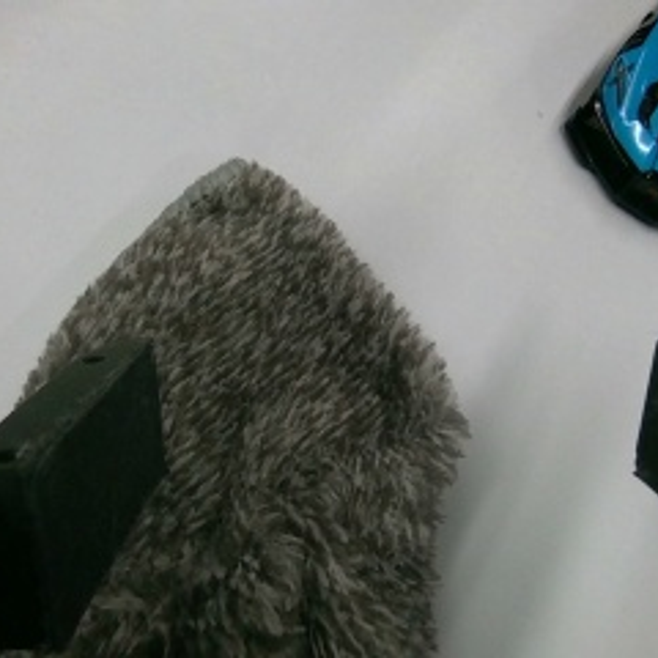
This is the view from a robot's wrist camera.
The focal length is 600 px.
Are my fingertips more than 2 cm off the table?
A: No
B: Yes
B

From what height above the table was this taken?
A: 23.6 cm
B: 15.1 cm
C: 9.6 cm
B

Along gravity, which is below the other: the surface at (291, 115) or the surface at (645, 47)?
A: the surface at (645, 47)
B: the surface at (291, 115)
B

